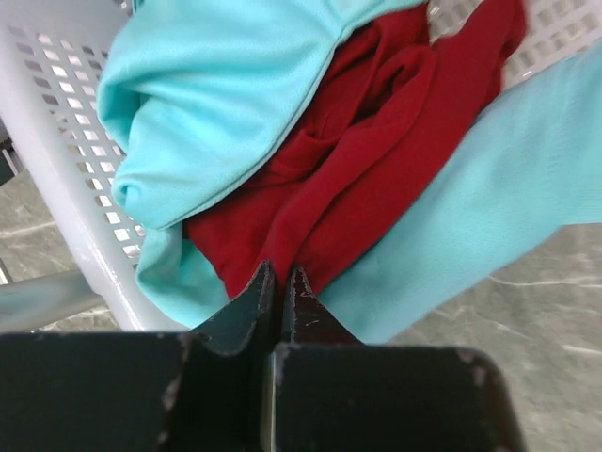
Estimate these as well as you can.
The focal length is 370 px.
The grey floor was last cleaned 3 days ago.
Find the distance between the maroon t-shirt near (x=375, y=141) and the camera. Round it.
15 centimeters
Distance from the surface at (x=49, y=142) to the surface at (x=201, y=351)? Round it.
20 centimeters
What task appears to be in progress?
The gripper appears to be moving fabric items into or out of a basket.
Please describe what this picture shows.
The picture shows a black gripper at a dark red piece of fabric, with teal fabric around it, in and over a white perforated basket above a grey, marble-patterned floor.
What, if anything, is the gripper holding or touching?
The gripper is touching a dark red piece of fabric, which it appears to be grasping.
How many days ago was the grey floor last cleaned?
The grey floor was last cleaned 3 days ago.
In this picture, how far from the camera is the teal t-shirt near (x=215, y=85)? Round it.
18 centimeters
